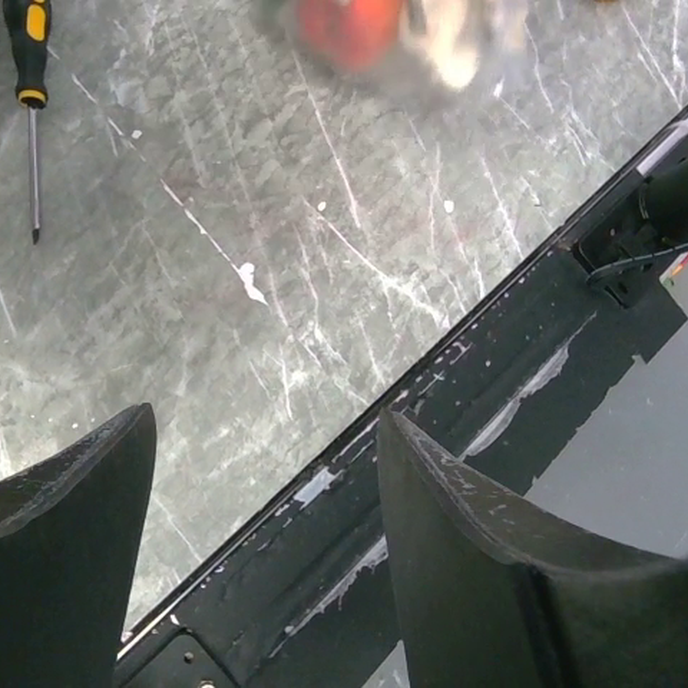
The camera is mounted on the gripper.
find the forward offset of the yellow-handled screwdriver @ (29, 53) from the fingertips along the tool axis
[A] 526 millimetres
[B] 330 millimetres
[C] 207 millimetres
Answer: [B] 330 millimetres
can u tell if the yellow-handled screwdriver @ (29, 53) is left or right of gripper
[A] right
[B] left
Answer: [B] left
